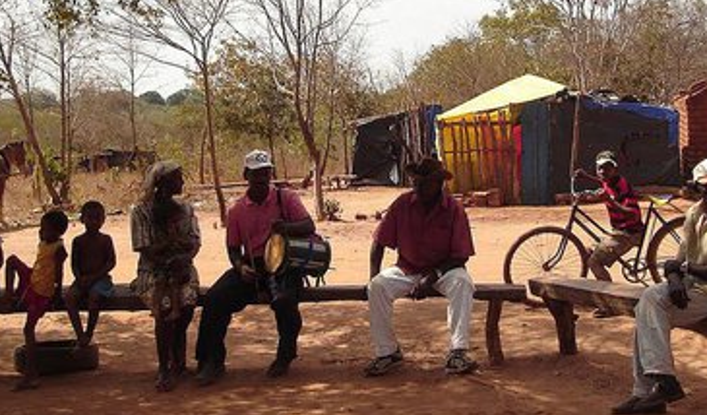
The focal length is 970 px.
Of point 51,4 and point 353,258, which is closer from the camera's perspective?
point 51,4

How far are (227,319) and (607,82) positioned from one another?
89.0 feet

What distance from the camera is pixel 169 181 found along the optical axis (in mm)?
6328

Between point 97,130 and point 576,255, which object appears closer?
point 576,255

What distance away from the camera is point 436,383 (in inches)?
238

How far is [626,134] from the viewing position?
20.3 meters

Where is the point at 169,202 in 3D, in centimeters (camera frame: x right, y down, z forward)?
(-119, -3, 635)

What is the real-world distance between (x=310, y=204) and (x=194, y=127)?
18717 millimetres

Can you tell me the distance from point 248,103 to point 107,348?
24798 millimetres

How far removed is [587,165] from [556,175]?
2.40ft

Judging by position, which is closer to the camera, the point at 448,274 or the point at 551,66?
the point at 448,274

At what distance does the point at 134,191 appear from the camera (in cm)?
2378

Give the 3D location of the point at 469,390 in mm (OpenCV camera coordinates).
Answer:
(700, 1099, 5825)

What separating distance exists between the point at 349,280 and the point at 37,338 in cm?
364

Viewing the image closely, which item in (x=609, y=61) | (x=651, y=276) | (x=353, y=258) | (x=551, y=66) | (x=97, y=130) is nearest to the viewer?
(x=651, y=276)

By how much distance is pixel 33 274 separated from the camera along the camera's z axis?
6693 mm

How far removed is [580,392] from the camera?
5.68 metres

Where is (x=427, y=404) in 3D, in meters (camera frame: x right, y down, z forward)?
(0.42, 1.13, 5.58)

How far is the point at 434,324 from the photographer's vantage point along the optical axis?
7932mm

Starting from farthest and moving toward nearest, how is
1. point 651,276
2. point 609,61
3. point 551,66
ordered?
point 551,66
point 609,61
point 651,276

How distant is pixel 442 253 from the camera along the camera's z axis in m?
6.45

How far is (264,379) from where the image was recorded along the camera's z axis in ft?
21.1

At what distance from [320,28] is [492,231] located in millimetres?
6072
